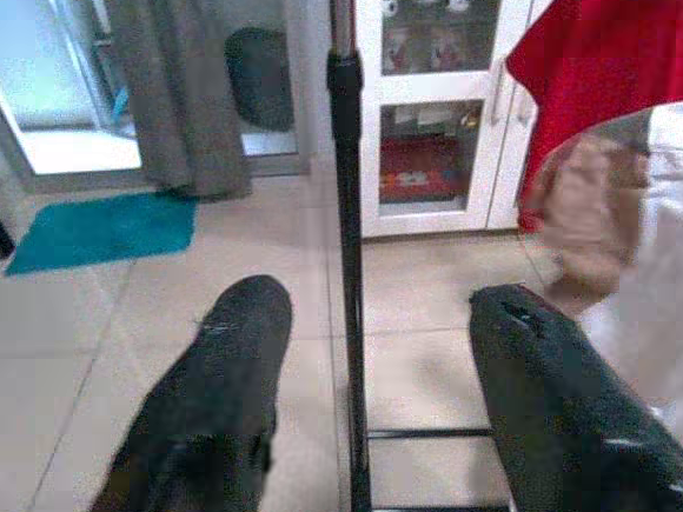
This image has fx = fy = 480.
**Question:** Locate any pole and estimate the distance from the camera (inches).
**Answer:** x=349, y=288, 21.3 in

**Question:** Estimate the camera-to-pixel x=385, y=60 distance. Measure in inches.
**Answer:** Roughly 39.2 in from the viewpoint.

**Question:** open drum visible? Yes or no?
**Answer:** No.

